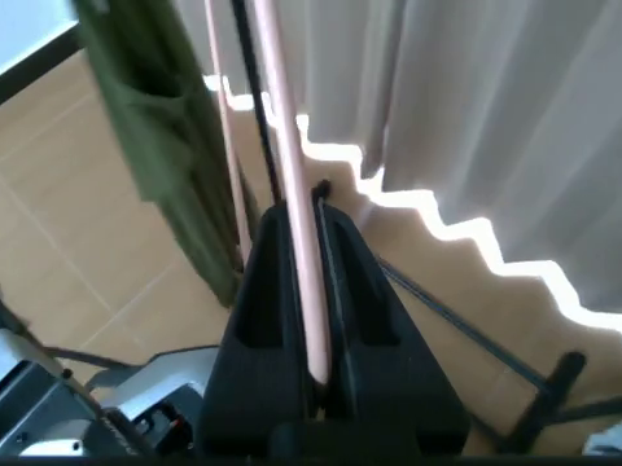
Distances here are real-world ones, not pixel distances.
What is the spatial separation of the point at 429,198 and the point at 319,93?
1.310 feet

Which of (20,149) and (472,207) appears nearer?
(472,207)

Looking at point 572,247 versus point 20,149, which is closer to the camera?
point 572,247

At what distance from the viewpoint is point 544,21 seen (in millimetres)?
622

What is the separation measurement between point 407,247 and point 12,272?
1.160 metres

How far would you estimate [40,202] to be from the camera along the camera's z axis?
1304mm

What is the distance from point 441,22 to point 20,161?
1399 mm

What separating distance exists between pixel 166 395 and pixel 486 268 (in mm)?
792

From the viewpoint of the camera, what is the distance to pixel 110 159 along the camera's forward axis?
1341 millimetres

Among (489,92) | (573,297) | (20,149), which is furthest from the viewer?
(20,149)

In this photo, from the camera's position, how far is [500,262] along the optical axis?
1.080m

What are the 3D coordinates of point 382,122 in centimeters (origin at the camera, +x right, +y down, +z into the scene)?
(16.8, -26.2, 102.2)

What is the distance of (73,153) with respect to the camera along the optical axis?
1.370 meters

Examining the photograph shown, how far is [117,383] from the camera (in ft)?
2.621

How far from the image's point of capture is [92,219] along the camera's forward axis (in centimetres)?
125.8

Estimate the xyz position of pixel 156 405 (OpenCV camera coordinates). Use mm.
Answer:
(-286, 320, 758)

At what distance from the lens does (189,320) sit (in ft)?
3.613

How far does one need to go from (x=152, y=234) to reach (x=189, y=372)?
568mm

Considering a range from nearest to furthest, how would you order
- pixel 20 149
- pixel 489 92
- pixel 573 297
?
pixel 489 92 < pixel 573 297 < pixel 20 149

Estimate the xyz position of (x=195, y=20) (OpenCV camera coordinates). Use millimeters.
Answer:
(-327, -602, 1167)

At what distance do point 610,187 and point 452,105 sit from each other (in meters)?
0.307

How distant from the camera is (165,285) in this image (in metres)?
1.150
